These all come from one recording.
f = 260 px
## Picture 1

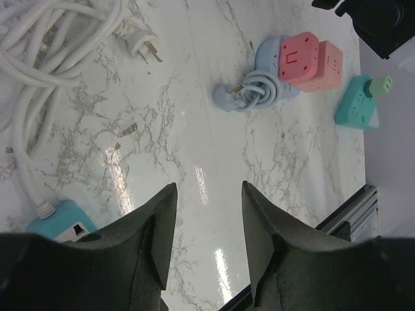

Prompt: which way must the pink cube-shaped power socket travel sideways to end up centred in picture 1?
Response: left

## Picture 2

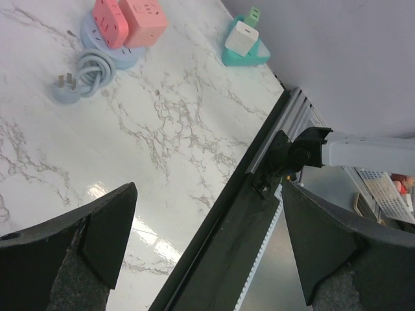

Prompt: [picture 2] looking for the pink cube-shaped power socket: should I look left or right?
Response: left

